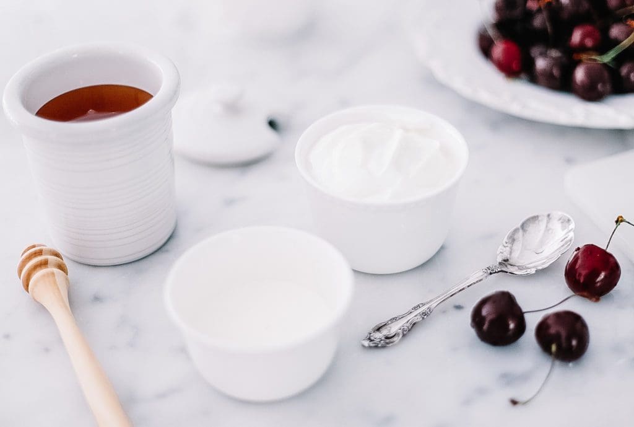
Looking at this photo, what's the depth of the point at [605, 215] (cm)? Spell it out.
Fifty-two centimetres
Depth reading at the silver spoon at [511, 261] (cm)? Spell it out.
Forty-nine centimetres
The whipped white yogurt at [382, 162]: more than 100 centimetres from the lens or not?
No
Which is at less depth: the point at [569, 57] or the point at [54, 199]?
The point at [54, 199]
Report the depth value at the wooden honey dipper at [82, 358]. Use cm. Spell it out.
Forty-three centimetres
